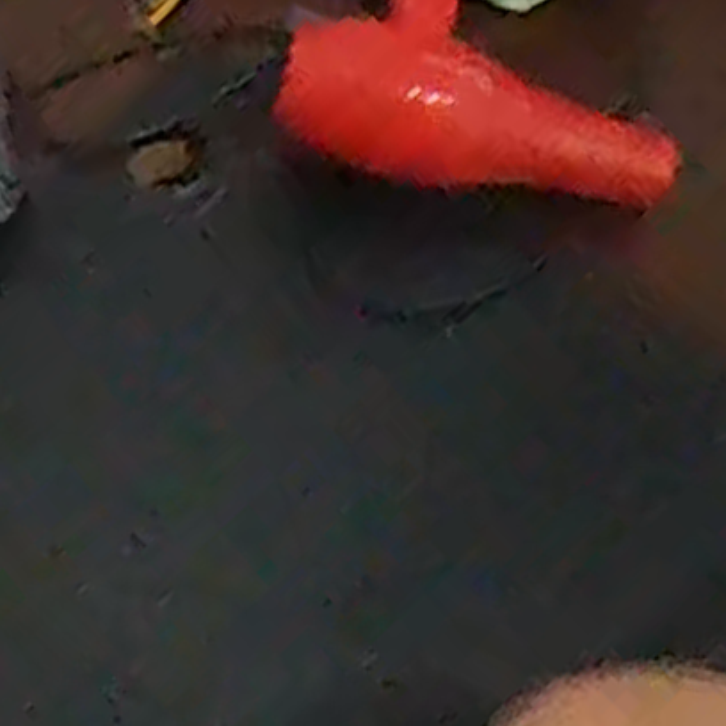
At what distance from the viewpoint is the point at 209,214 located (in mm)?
821

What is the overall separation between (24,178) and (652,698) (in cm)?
48.6

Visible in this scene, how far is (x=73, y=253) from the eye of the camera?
31.83 inches

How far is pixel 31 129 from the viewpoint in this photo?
2.638ft

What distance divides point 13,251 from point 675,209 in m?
0.713

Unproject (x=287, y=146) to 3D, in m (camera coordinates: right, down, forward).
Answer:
(-0.043, -0.124, 0.807)

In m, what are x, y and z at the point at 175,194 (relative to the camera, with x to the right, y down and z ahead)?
(-0.109, -0.098, 0.817)

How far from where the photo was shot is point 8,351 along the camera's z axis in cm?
80.8

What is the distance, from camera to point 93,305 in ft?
2.687

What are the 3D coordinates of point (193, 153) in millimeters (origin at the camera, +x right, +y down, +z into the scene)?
(-98, -121, 815)

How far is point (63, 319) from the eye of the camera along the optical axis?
816mm

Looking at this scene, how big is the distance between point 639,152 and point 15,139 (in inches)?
13.95

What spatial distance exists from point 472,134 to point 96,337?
249mm

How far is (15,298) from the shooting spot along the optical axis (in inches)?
31.67

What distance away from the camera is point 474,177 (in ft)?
2.481

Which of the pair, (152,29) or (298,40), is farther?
(152,29)

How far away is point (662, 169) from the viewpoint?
80.1cm

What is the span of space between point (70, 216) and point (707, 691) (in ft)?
1.576

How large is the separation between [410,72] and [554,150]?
95mm
